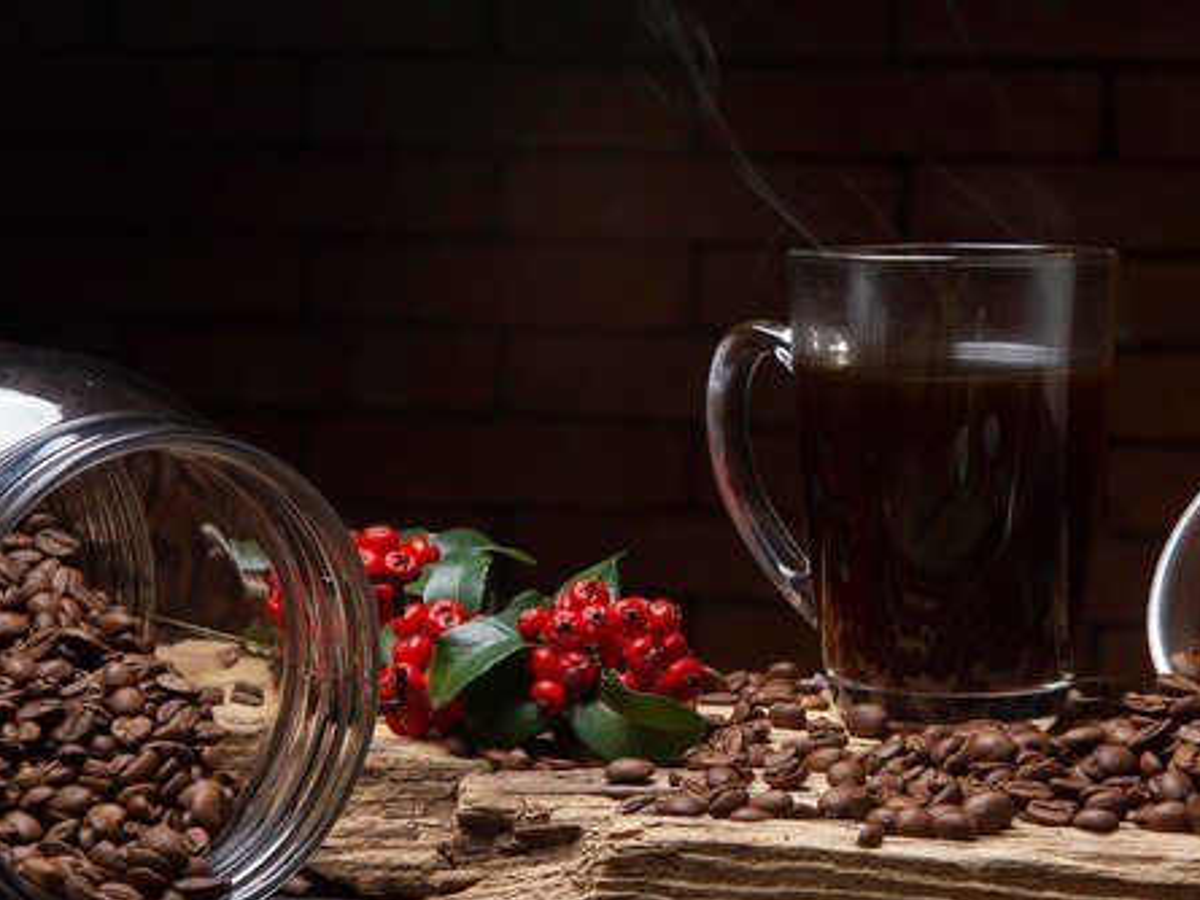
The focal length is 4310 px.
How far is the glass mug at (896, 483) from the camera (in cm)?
92.0
